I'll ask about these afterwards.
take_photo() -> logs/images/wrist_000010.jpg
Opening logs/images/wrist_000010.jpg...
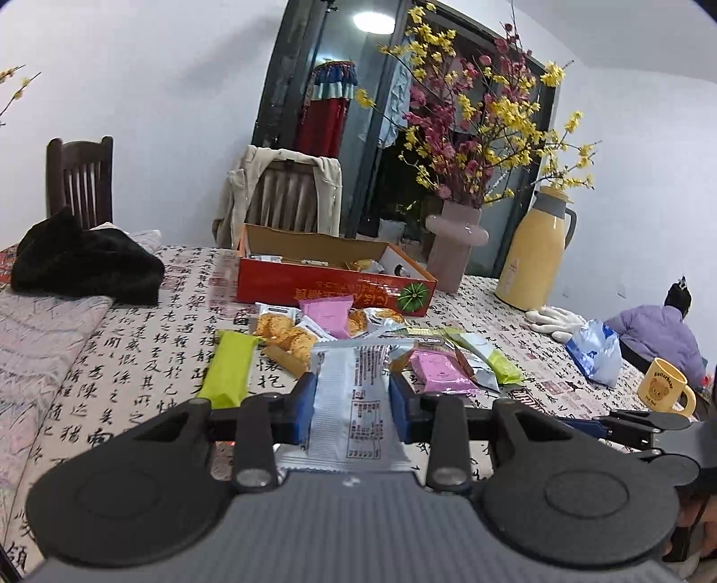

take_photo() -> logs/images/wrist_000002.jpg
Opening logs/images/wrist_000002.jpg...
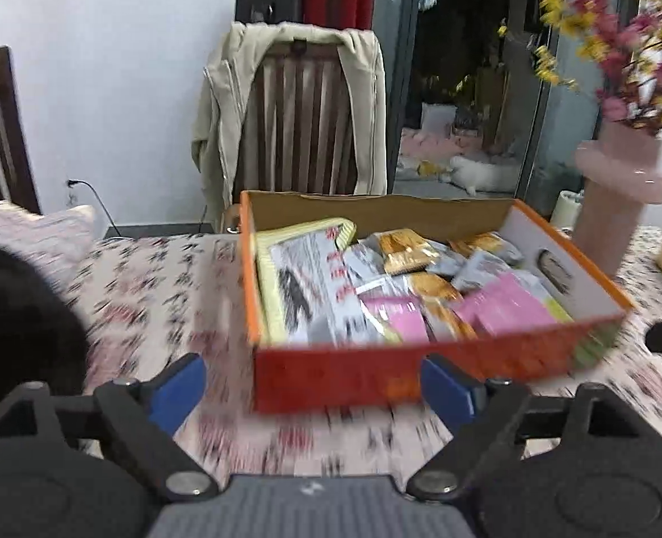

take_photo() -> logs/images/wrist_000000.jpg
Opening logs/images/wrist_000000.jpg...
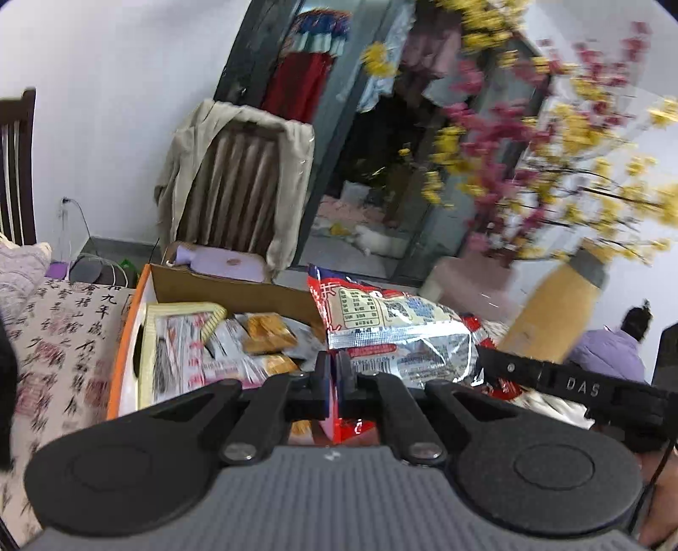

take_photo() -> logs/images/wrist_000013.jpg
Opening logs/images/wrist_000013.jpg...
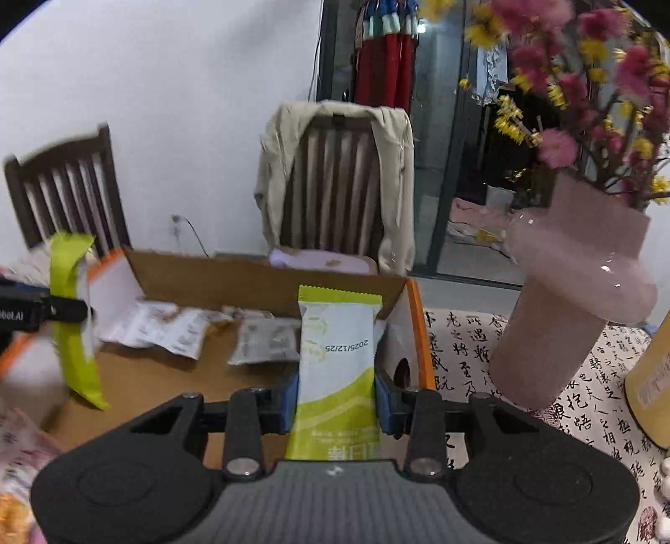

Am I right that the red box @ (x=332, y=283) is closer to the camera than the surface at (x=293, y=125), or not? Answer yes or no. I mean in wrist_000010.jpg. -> Yes
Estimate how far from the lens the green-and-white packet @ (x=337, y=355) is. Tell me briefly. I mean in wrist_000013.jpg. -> I'd estimate 13.4cm.
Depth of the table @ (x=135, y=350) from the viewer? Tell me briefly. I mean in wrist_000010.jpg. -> I'd say 31.0cm.
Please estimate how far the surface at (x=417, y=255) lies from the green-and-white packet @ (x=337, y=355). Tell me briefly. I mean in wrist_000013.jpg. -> About 177.9cm, straight-line.
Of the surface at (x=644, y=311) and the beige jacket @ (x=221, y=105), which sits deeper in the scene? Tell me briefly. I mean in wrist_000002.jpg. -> It would be the beige jacket @ (x=221, y=105).
